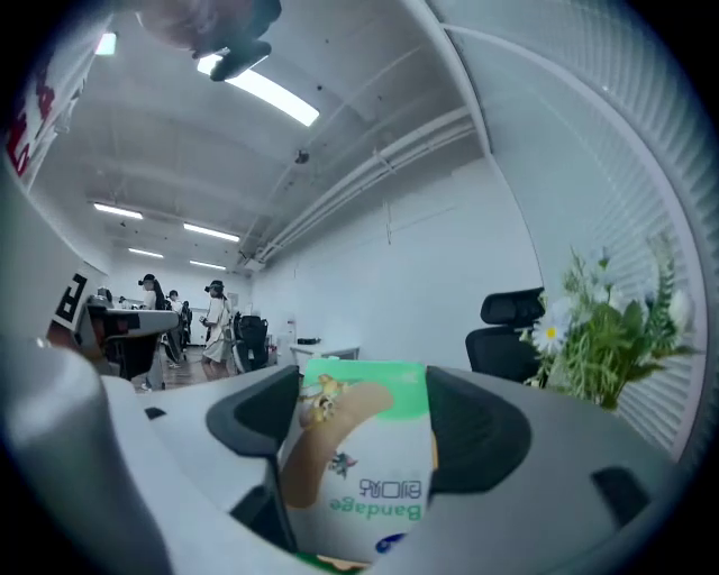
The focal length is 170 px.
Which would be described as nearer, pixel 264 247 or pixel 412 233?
pixel 412 233

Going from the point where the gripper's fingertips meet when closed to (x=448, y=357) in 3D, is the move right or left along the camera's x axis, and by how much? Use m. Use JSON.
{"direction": "right", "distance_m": 0.784}

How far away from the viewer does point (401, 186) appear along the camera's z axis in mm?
1982

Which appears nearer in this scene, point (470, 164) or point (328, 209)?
point (470, 164)

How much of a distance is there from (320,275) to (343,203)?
121.0 cm

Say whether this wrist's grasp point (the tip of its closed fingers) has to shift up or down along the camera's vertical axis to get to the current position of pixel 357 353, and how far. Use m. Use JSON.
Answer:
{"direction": "down", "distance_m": 0.807}

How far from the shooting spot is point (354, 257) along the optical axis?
232.8cm

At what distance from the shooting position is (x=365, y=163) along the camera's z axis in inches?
61.98

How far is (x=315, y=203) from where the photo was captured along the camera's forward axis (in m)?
2.186

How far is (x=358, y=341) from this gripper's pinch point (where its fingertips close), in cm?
204.4

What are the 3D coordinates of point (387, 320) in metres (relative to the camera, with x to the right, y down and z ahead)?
(0.280, 0.404, 1.835)

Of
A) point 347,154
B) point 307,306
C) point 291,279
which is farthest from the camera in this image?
point 291,279

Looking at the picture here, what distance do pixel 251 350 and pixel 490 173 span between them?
3750 mm

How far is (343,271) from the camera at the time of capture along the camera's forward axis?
2430 millimetres

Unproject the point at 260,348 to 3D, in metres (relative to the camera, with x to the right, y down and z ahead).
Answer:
(-1.586, 1.010, 2.324)

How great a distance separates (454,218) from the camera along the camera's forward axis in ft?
4.866

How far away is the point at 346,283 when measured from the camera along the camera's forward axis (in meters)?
2.348

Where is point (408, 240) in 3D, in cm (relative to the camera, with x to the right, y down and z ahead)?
(51.5, -47.8, 180.4)

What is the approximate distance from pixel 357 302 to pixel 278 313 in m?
2.528

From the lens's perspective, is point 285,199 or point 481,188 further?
point 285,199

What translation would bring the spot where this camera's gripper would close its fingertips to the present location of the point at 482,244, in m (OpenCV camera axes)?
(1.069, -0.404, 1.181)

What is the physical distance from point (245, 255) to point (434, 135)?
15.694 feet

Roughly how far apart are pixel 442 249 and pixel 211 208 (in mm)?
4501

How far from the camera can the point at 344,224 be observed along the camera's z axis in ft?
8.535

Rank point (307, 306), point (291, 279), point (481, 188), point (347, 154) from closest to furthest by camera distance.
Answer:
point (481, 188) → point (347, 154) → point (307, 306) → point (291, 279)

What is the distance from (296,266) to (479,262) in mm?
3223

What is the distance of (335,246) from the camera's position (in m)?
2.657
